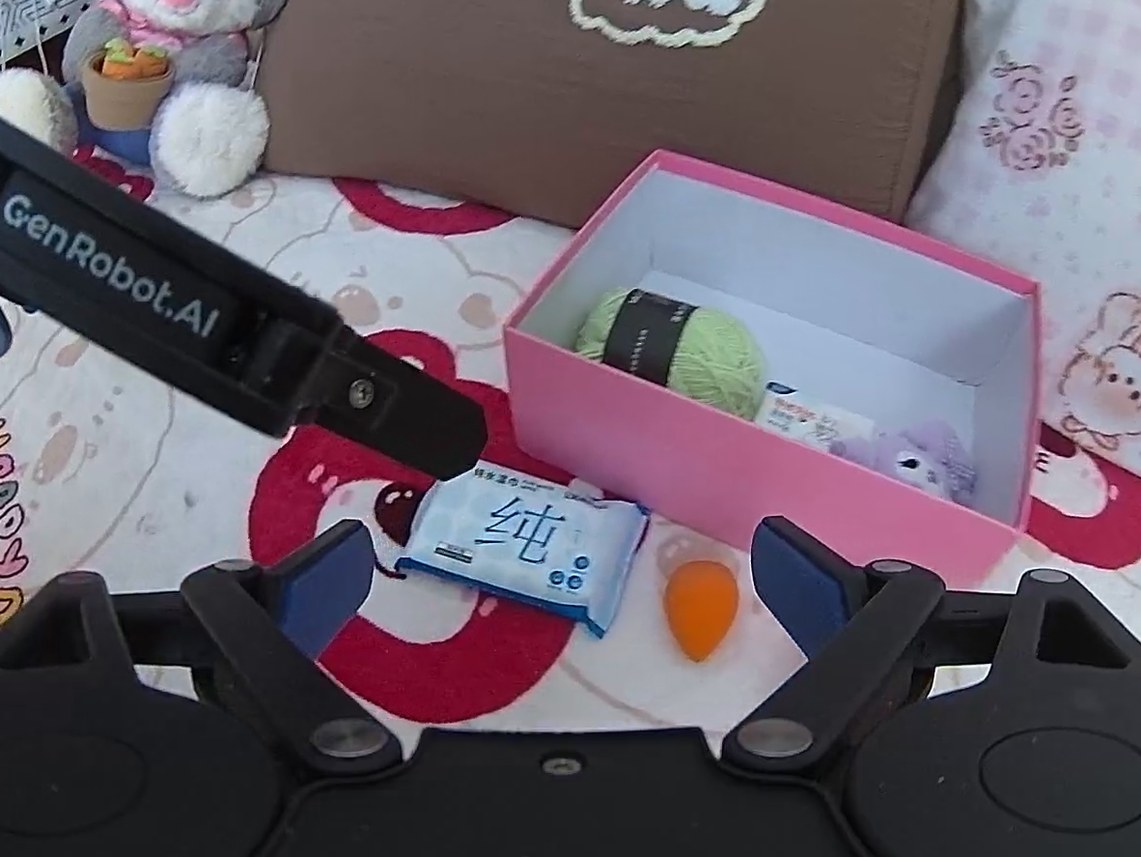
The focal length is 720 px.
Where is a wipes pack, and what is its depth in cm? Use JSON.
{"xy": [511, 533], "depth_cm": 39.2}
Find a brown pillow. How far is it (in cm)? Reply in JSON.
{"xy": [516, 10], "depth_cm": 51.4}
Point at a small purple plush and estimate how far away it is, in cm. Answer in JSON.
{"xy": [924, 455], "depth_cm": 39.3}
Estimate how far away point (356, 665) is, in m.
0.348
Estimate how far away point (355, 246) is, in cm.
59.2
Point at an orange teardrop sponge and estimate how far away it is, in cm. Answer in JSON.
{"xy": [704, 590], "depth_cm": 35.7}
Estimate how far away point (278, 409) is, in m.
0.112
